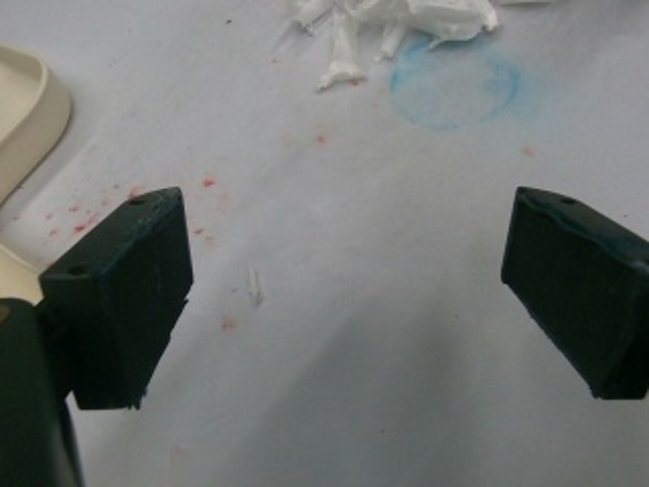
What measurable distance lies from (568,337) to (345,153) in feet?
0.323

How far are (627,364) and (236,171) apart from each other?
13.5 centimetres

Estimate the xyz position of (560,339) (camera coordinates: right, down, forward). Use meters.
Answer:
(0.046, 0.019, 0.086)

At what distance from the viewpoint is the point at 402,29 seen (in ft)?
0.597

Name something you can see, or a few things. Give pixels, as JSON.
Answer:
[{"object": "faint blue ring", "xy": [453, 84]}]

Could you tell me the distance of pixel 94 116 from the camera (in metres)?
0.205

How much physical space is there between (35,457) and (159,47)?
8.42 inches

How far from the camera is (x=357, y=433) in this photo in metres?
0.114

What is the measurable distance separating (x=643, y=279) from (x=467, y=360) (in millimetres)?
56

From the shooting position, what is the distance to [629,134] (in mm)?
136

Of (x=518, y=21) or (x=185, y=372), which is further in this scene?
(x=518, y=21)

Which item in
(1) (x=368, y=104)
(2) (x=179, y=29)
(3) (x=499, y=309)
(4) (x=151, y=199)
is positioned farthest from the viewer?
(2) (x=179, y=29)

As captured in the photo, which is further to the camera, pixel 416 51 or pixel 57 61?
pixel 57 61

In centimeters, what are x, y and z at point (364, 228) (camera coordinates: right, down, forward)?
(1.3, -0.5, 14.2)

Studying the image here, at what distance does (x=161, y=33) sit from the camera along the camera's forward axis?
224 mm

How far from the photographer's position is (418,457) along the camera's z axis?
10.8cm

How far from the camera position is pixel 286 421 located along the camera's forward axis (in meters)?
0.120

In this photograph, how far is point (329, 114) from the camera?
0.554ft
